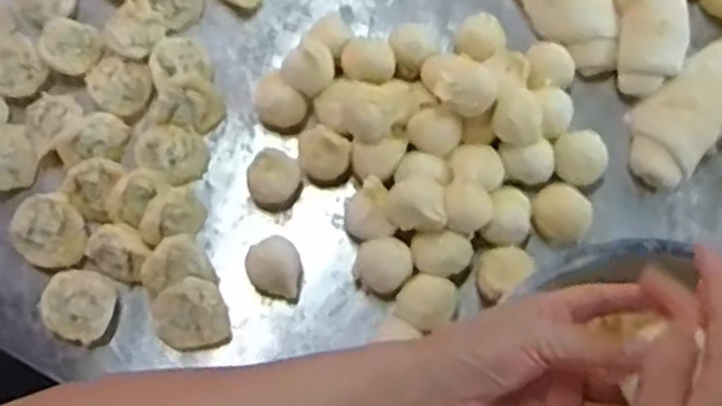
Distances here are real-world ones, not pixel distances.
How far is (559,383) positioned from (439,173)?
0.238 metres

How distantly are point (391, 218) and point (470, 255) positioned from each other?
0.072 meters

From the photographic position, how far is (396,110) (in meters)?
0.651

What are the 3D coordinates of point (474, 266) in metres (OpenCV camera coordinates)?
(0.094, 0.052, 0.656)

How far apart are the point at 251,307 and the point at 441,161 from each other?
20.2 centimetres

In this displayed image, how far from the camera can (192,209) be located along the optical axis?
64.3 cm

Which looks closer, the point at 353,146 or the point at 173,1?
the point at 353,146

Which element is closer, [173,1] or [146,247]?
[146,247]

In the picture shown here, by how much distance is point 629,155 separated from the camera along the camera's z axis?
68.8 centimetres

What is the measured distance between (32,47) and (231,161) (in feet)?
0.677

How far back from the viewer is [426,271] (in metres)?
0.635

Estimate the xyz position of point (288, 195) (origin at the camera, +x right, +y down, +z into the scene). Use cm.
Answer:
(-6.2, -0.6, 66.4)

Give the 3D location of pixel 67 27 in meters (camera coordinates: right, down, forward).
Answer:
(-0.268, -0.161, 0.699)

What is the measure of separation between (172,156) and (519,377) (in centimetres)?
37.2

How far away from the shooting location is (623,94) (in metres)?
0.700

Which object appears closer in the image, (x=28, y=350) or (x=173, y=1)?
(x=28, y=350)

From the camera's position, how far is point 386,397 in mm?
406

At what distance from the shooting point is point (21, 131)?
2.254ft

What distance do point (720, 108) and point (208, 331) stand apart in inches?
18.61

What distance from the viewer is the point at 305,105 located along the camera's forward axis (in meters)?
0.690

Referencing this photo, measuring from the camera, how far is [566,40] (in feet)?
2.285
